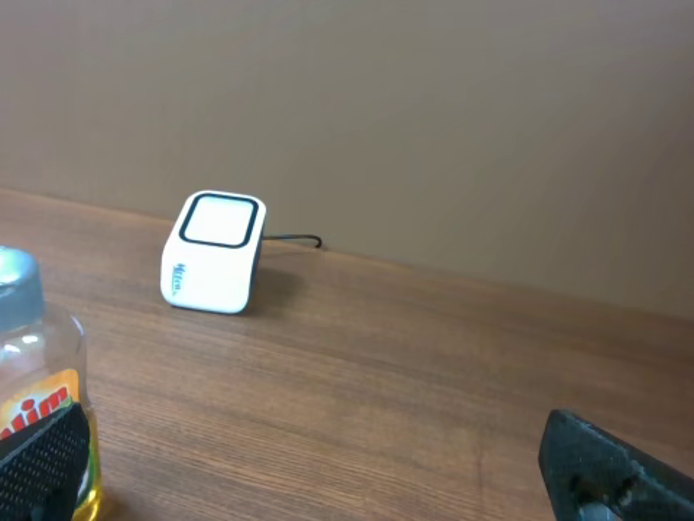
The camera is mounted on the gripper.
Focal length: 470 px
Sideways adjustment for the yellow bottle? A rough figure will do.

Close to 128mm to the left.

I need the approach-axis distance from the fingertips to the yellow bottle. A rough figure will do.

About 89mm along the axis.

